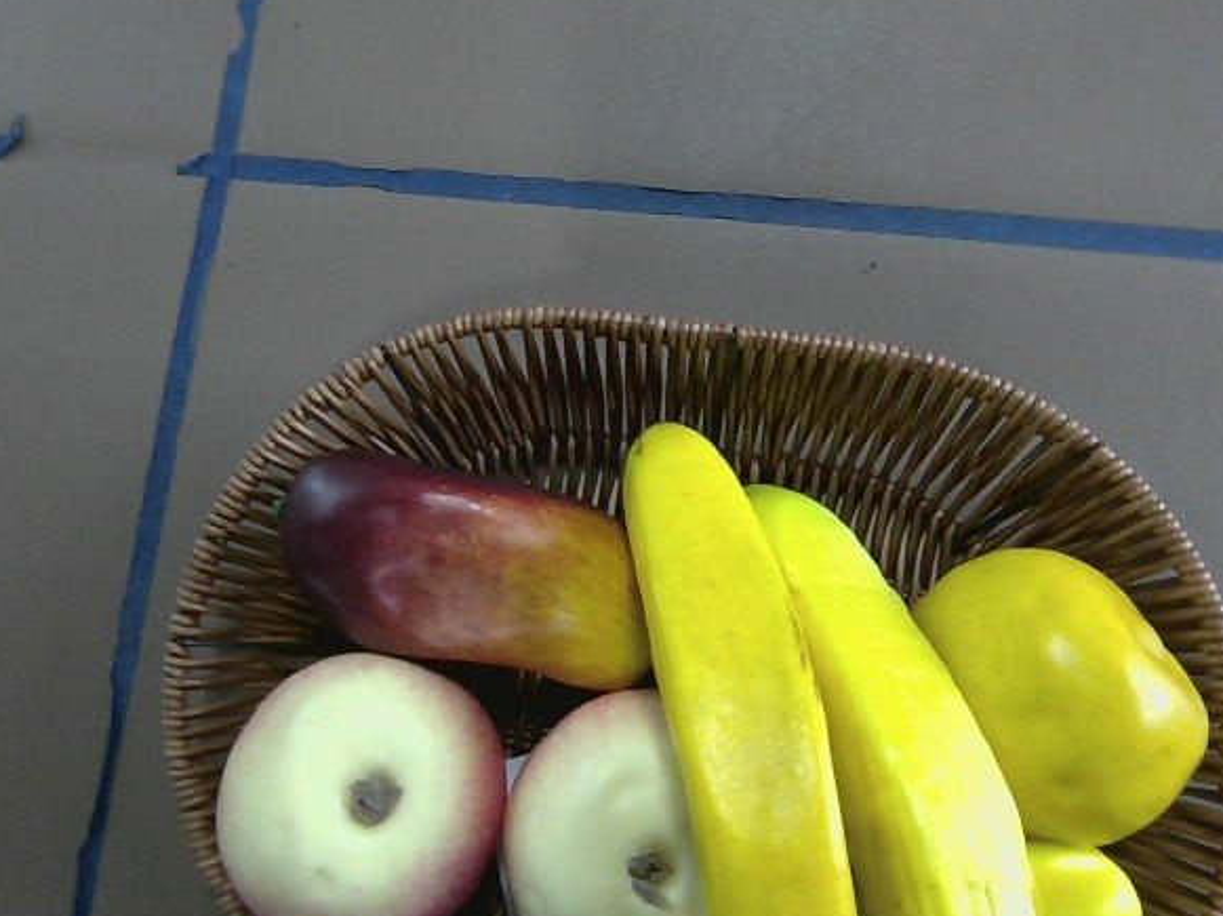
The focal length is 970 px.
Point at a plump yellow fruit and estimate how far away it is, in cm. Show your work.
Pixel: (729, 658)
Edges: (668, 709), (813, 682)
Size in the image = √((813 - 668)² + (709 - 682)²) = 147 px
Physical size ≈ 3.5 cm
Depth = focal length · physical size / size in the image = 970 · 3.5 / 147 = 23.1 cm
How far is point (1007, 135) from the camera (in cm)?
33.1
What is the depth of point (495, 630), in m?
0.279
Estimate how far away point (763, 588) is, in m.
0.247
